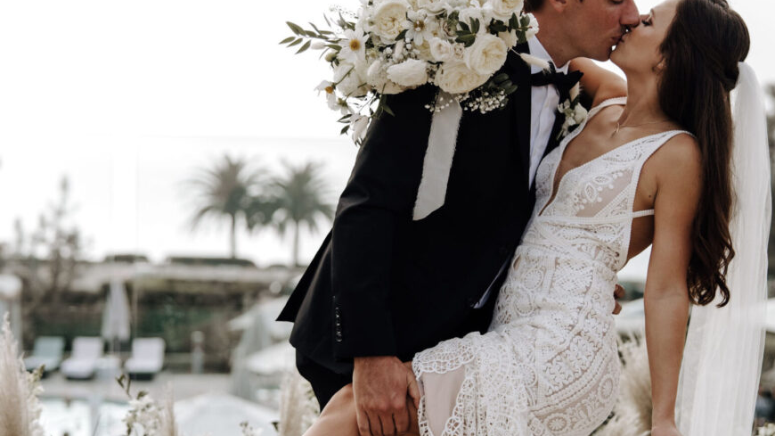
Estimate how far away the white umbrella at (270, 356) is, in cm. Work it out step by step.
Endpoints: (245, 367), (295, 351)
Physical span ≈ 32.4 cm
Span in the image = √((295 - 245)² + (367 - 351)²) = 52 px
Focal length ≈ 1070 px
Distance from the camera = focal length × physical span / span in the image = 1070 × 32.4 / 52 = 666.7 cm
